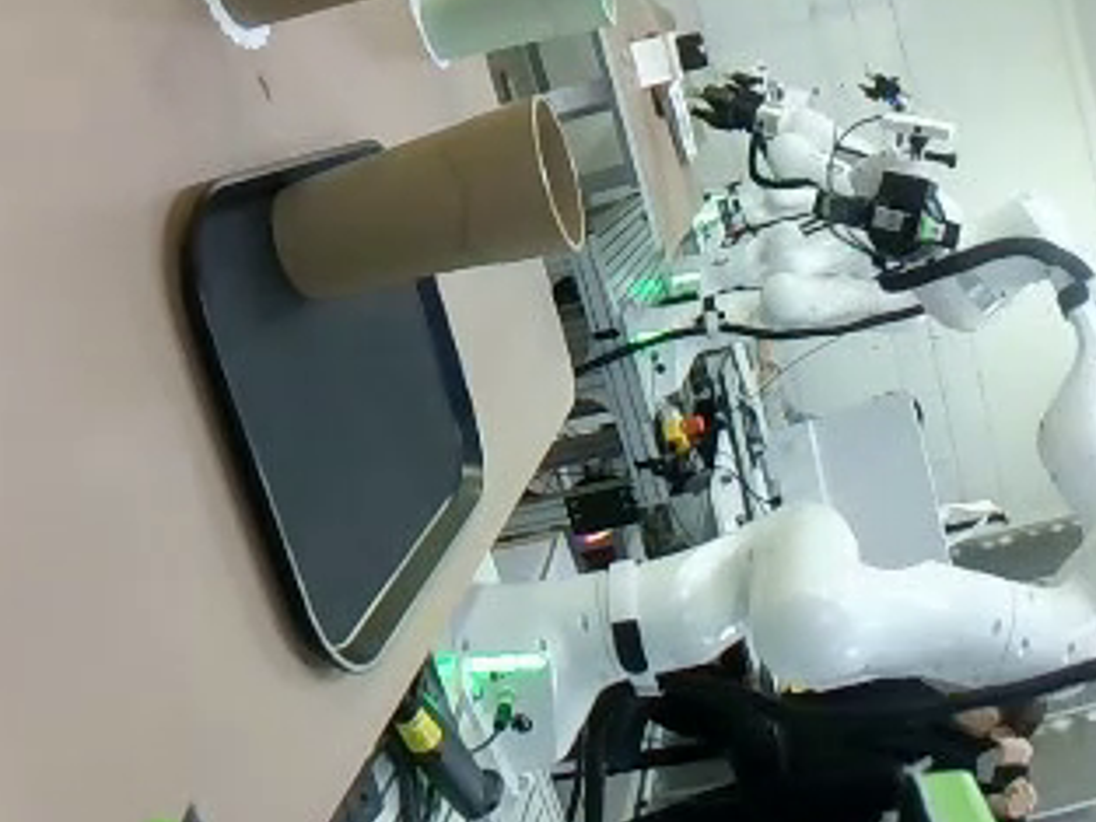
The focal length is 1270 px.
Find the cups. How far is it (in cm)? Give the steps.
Pixel: (428, 201)
Edge pixels: (406, 146), (443, 270)
Size in the image = √((443 − 406)² + (270 − 146)²) = 129 px
True size ≈ 6.8 cm
Distance from the camera = focal length × true size / size in the image = 1270 × 6.8 / 129 = 66.9 cm
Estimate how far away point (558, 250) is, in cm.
65.5
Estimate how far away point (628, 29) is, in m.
2.675
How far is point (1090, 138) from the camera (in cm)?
549.9
